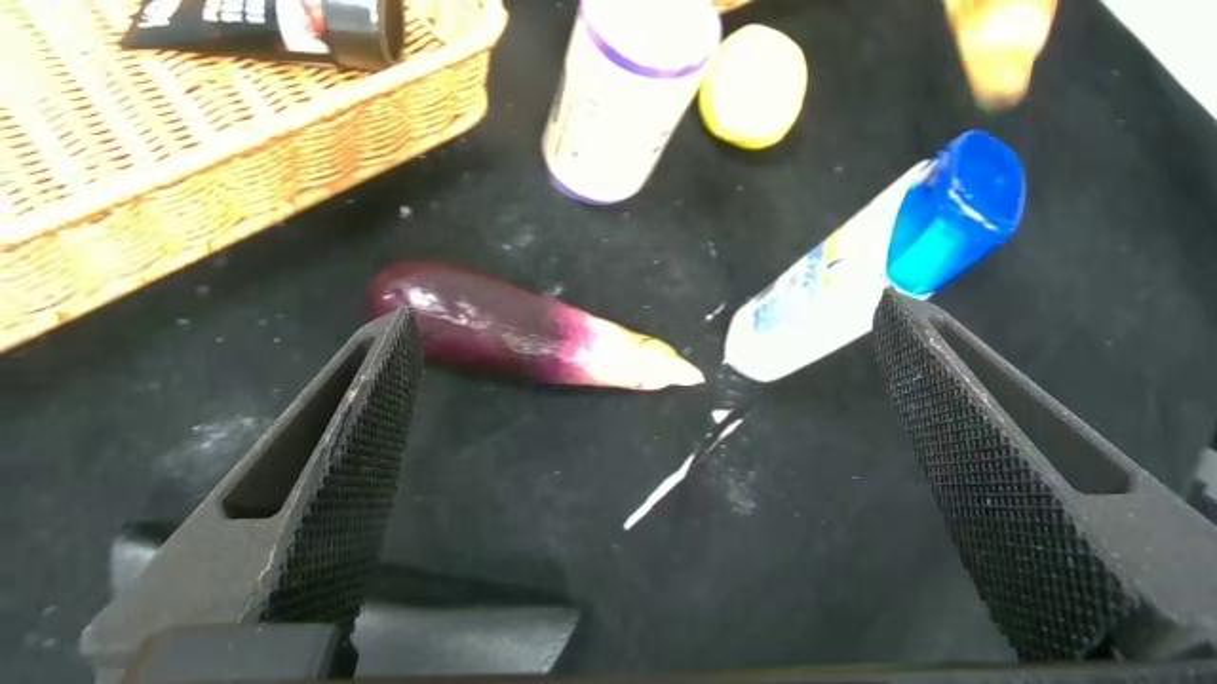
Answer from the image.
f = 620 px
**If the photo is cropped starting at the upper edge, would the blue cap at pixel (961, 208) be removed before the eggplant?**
yes

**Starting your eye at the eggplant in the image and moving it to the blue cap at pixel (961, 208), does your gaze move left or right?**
right

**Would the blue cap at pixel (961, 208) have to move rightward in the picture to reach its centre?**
no

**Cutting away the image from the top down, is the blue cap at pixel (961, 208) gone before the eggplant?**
yes

